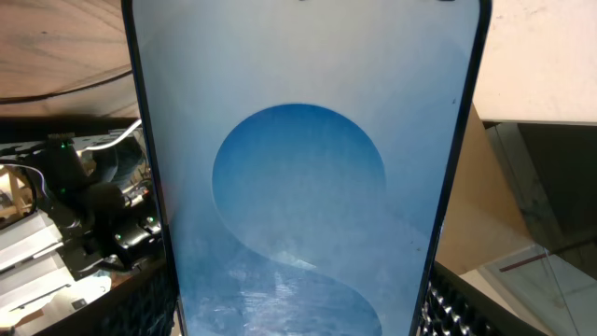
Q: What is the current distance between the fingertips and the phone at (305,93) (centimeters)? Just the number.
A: 5.7
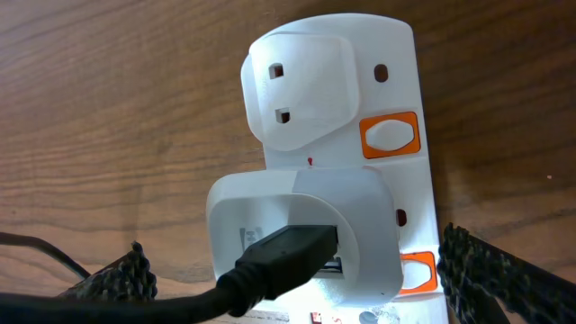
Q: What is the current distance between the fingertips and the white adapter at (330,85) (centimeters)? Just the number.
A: 6.8
